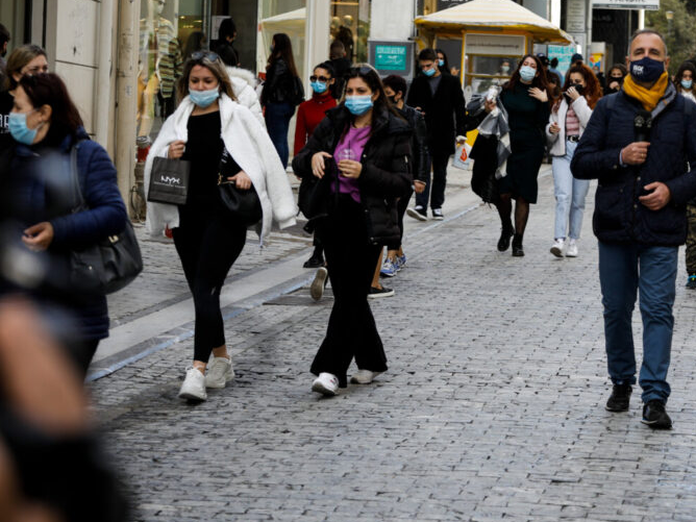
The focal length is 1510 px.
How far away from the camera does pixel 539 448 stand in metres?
6.60

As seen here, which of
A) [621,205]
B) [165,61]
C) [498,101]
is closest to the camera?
[621,205]

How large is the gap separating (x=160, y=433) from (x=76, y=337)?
5.04 meters

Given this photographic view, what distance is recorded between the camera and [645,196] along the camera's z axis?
7143mm

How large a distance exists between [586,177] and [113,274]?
2.94 meters

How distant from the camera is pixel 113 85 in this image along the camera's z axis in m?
15.2

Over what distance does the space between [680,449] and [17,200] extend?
519 centimetres

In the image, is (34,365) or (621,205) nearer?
(34,365)

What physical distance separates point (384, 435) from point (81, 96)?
8450 millimetres

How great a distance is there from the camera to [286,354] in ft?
30.0

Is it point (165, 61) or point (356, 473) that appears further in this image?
point (165, 61)

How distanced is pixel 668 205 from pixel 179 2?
12.1 meters

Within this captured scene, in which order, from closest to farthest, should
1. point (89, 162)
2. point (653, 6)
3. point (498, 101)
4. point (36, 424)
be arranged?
point (36, 424), point (89, 162), point (498, 101), point (653, 6)

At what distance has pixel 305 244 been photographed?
15031 mm

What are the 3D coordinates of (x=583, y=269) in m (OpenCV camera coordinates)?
(2.12, 0.07, 13.53)

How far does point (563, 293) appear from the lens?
1191 cm

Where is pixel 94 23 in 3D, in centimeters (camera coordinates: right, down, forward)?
(-247, -231, 1483)

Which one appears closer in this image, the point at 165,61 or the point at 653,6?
the point at 165,61

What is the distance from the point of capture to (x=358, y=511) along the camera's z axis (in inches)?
216

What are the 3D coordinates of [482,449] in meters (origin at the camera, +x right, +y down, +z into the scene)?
(0.59, 0.82, 6.56)

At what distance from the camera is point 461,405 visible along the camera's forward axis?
7.53m

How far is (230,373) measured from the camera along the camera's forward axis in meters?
8.13

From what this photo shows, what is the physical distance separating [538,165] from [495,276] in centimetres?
199
